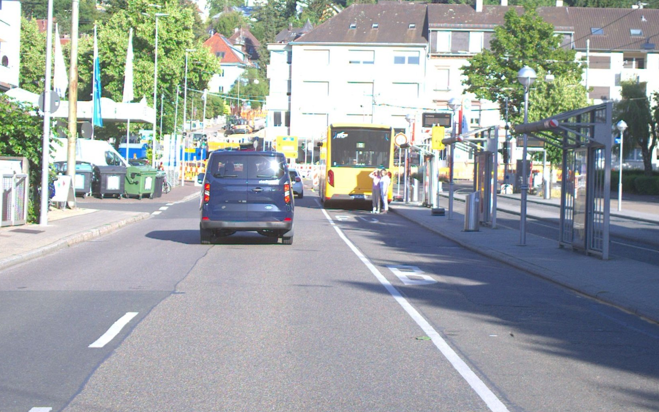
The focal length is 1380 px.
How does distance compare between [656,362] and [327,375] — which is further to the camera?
[656,362]

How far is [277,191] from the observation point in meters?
28.0

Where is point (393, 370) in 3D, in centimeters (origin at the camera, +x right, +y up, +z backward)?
(51, -129, -1090)

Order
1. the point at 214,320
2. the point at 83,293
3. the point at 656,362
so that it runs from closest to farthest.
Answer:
the point at 656,362
the point at 214,320
the point at 83,293

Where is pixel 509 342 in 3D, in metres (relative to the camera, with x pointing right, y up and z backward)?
(1.68, -1.26, -12.89)

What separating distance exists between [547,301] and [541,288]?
85.1 inches

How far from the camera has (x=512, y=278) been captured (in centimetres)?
2095

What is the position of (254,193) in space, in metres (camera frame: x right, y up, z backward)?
(-1.53, 0.25, -27.98)

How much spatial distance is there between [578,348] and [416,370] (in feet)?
7.65

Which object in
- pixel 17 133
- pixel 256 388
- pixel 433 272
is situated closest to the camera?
pixel 256 388

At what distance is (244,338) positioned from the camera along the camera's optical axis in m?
12.8

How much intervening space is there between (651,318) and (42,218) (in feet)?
71.0

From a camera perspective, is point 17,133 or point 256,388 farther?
point 17,133

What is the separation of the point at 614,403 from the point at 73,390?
375cm

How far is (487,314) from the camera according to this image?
15.5m

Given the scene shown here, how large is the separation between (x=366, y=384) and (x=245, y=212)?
708 inches

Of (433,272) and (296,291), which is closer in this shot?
(296,291)

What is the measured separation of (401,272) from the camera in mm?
21288

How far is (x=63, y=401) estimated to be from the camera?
9224 mm

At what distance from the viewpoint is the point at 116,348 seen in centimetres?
1199

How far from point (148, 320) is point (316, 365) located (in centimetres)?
371

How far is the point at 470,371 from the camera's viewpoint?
10899mm

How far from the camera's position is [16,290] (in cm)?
1789
